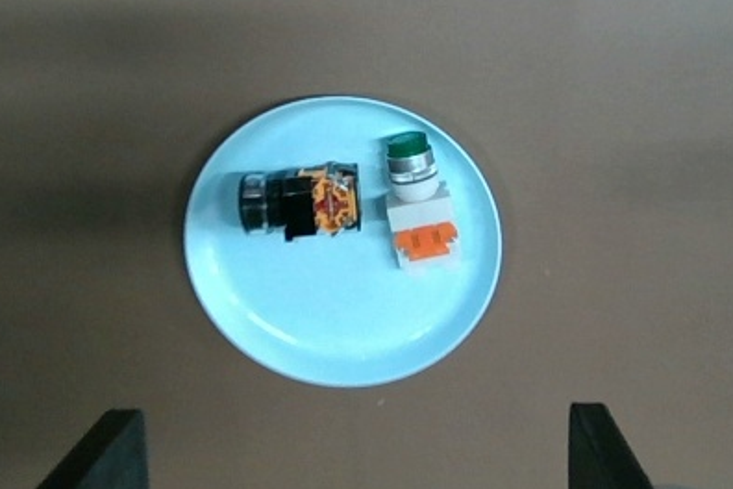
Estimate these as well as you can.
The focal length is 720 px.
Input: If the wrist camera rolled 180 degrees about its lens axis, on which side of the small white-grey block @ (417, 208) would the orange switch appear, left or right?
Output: Right
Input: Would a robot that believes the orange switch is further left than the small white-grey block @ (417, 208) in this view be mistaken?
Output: No
